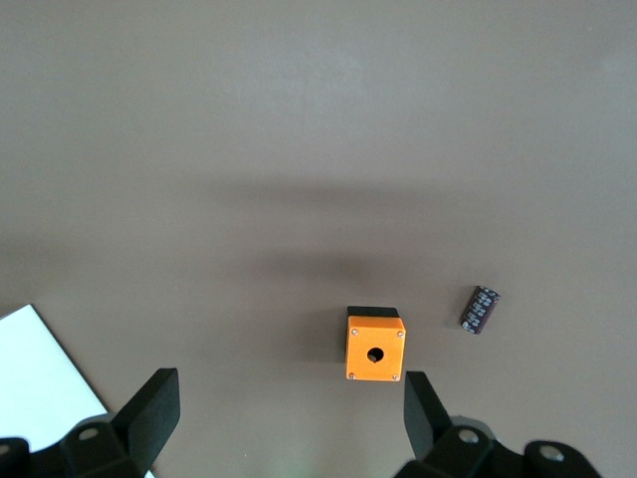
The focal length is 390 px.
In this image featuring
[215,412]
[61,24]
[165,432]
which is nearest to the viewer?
[165,432]

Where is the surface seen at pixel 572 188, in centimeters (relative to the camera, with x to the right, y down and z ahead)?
(32.9, -6.8, 49.9)

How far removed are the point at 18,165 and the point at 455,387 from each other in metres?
0.689

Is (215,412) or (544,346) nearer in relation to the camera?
(544,346)

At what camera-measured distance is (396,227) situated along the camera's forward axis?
1.695 ft

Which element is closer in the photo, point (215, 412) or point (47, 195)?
point (47, 195)

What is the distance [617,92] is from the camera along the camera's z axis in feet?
1.528

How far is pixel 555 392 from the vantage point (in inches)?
23.08

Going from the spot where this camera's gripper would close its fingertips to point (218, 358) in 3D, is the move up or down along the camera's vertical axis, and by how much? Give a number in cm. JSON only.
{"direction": "down", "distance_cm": 11.6}

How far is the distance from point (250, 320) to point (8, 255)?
350 mm

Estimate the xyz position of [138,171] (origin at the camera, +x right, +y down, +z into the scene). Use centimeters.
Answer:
(-23.8, -9.0, 50.0)

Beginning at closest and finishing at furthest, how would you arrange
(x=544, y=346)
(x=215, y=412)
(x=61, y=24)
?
(x=61, y=24), (x=544, y=346), (x=215, y=412)

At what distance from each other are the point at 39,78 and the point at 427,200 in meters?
0.510

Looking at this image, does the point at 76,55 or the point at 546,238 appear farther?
the point at 546,238

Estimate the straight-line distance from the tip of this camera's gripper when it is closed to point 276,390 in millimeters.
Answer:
464

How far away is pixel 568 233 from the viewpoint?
0.516 m

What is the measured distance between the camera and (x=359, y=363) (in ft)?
1.654

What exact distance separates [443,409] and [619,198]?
533mm

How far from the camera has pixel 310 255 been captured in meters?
0.529

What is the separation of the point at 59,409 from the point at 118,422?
541 mm

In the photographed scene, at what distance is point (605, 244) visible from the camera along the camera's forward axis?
520 millimetres

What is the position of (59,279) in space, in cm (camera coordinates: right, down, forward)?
(-37.3, 5.5, 54.4)

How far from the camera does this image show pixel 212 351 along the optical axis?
57.3 centimetres

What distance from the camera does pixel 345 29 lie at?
450 mm

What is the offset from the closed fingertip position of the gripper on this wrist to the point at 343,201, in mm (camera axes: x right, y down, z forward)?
(41, -111, 344)

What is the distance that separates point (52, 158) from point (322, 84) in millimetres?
364

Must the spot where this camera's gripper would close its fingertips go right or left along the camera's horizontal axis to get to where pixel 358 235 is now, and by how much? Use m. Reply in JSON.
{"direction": "right", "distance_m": 0.062}
